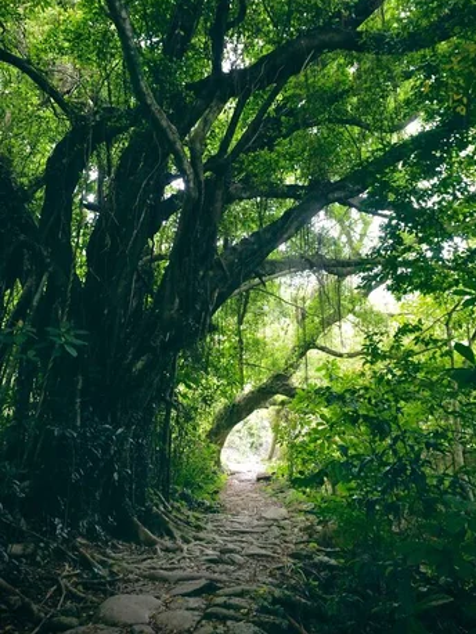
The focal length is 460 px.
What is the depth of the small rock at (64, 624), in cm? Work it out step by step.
Edge pixels: (49, 623), (78, 623)
Real span ≈ 15.6 cm
Apparent span = 78 − 49 = 29 px
Depth = focal length × real span ÷ apparent span = 460 × 15.6 ÷ 29 = 247.4 cm
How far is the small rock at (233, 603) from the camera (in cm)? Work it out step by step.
Edge pixels: (212, 600), (250, 605)
Real span ≈ 23.2 cm
Apparent span = √((250 − 212)² + (605 − 600)²) = 38 px
Depth = focal length × real span ÷ apparent span = 460 × 23.2 ÷ 38 = 280.8 cm
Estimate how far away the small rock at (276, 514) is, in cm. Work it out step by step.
Edge pixels: (261, 513), (287, 515)
Real span ≈ 39.7 cm
Apparent span = √((287 − 261)² + (515 − 513)²) = 26 px
Depth = focal length × real span ÷ apparent span = 460 × 39.7 ÷ 26 = 702.4 cm
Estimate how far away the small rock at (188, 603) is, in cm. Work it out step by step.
Edge pixels: (170, 604), (205, 604)
Real span ≈ 21.8 cm
Apparent span = 205 − 170 = 35 px
Depth = focal length × real span ÷ apparent span = 460 × 21.8 ÷ 35 = 286.5 cm
